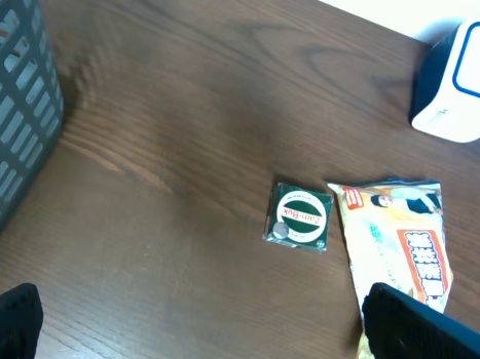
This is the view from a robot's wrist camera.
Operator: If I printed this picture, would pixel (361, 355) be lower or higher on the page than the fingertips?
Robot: lower
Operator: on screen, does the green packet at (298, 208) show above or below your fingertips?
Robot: above
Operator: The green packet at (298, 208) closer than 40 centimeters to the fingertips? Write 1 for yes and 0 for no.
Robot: 1
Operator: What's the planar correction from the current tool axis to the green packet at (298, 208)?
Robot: right by 10.6 centimeters; down by 10.8 centimeters
